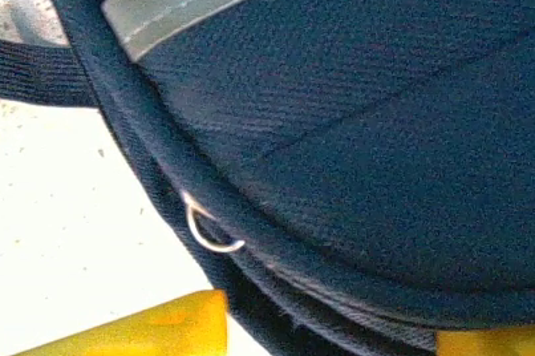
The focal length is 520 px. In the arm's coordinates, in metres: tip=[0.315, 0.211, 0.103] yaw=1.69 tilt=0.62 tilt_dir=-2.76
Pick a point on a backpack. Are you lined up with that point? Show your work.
Backpack: at (406, 52)
Going straight down, the gripper lands at: (332, 316)
Error right in the picture ≈ 0.015 m
Error up in the picture ≈ 0.041 m
Picture right, in the arm's axes = (cos(yaw), sin(yaw)) = (cos(1.69), sin(1.69)) = (-0.119, 0.993)
Picture up, in the arm's axes = (-sin(yaw), cos(yaw)) = (-0.993, -0.119)
Move = error right × picture right + error up × picture up = 0.015 × (-0.119, 0.993) + 0.041 × (-0.993, -0.119) = (-0.042, 0.010) m
New position = tip + move = (0.315, 0.211) + (-0.042, 0.010) = (0.273, 0.221) m
Length of the move = √((-0.042)² + 0.010²) = 0.043 m
Lined up (within 0.02 m)? 0.043 ≥ 0.02, so no
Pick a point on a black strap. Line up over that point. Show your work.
Black strap: at (52, 72)
Going straight down, the gripper lands at: (332, 316)
Error right in the picture ≈ -0.127 m
Error up in the picture ≈ 0.072 m
Picture right, in the arm's axes = (cos(yaw), sin(yaw)) = (cos(1.69), sin(1.69)) = (-0.119, 0.993)
Picture up, in the arm's axes = (-sin(yaw), cos(yaw)) = (-0.993, -0.119)
Move = error right × picture right + error up × picture up = -0.127 × (-0.119, 0.993) + 0.072 × (-0.993, -0.119) = (-0.056, -0.135) m
New position = tip + move = (0.315, 0.211) + (-0.056, -0.135) = (0.259, 0.076) m
Length of the move = √((-0.056)² + (-0.135)²) = 0.146 m
Lined up to begin with (within 0.02 m)? 0.146 ≥ 0.02, so no
